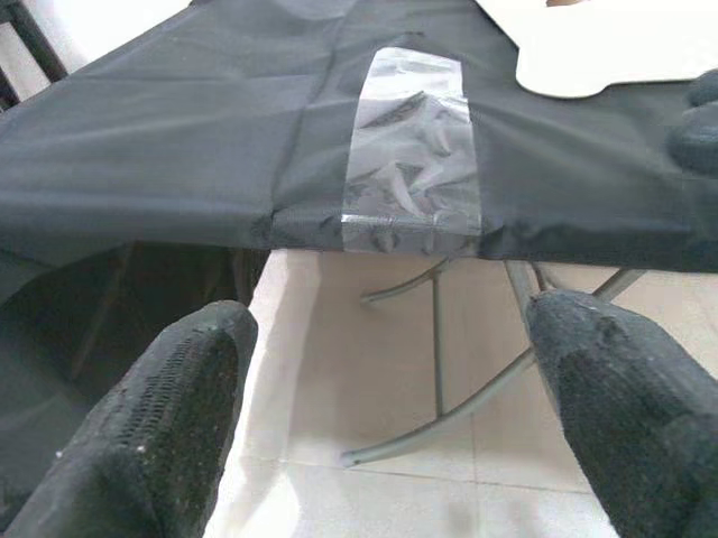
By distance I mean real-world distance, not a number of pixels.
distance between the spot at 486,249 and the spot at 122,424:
19.5 cm
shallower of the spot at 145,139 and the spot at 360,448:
the spot at 145,139
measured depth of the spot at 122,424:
6.2 cm
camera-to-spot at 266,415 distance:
93.9 cm
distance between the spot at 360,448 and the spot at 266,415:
20.8 cm
